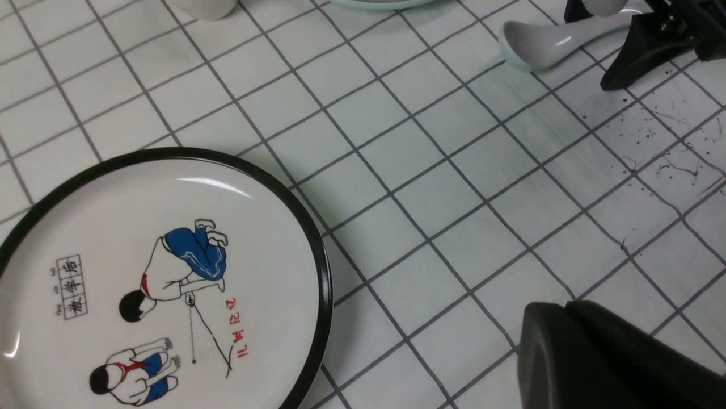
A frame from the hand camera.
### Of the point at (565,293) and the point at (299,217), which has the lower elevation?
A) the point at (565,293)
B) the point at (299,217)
A

